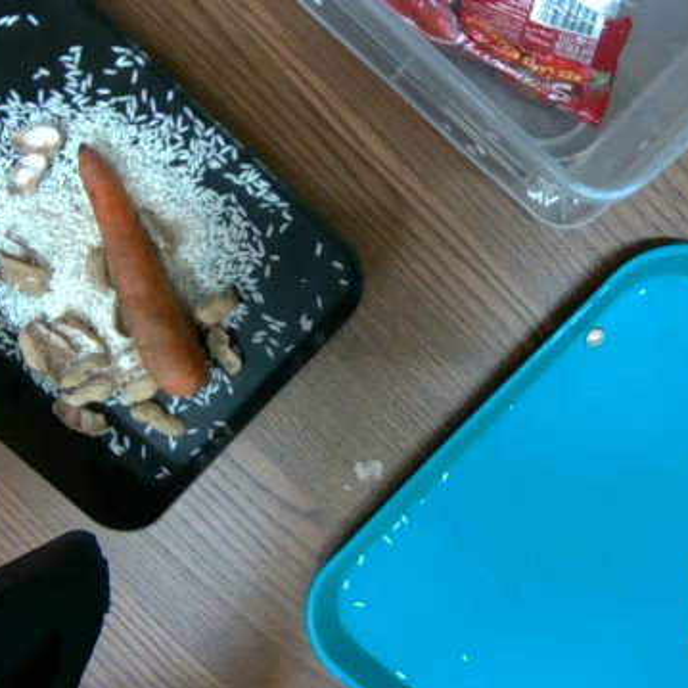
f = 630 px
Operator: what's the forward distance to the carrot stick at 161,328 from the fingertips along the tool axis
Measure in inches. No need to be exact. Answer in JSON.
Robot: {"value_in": 8}
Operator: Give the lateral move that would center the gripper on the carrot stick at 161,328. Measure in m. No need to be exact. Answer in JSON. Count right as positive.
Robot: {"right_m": -0.12}
